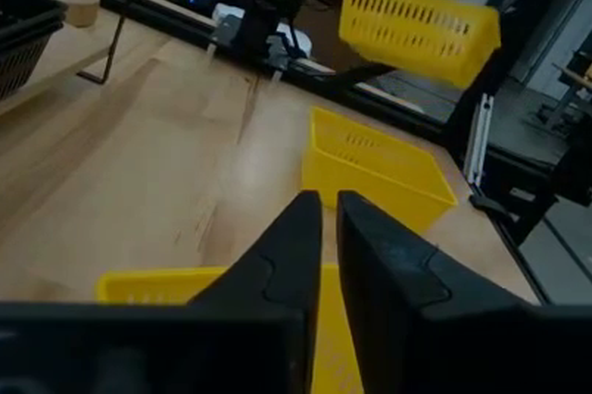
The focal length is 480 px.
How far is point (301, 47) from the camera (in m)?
0.851
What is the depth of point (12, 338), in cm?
3.4
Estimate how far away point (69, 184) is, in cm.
35.3
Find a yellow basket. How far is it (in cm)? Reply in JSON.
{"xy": [421, 33], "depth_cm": 47.1}
